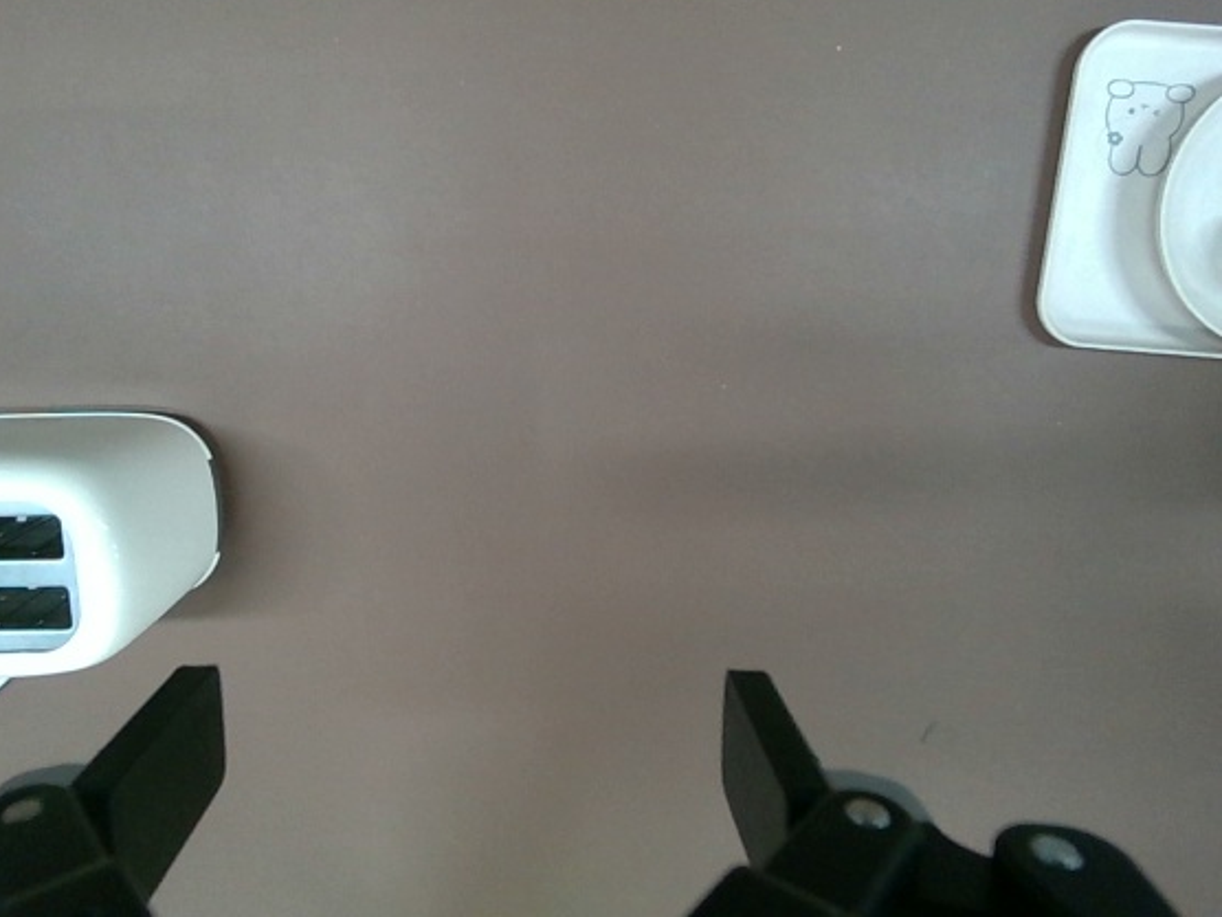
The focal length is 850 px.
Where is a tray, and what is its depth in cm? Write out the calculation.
Position in the image: (1146, 82)
Endpoints: (1129, 20), (1129, 350)
Apparent size = 350 - 20 = 330 px
Physical size ≈ 22.5 cm
Distance = focal length * physical size / apparent size = 850 * 22.5 / 330 = 58.0 cm
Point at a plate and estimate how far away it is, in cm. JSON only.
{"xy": [1190, 207], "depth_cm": 58.9}
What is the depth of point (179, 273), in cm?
60.4
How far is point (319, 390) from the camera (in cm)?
61.5
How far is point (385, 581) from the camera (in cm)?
63.6
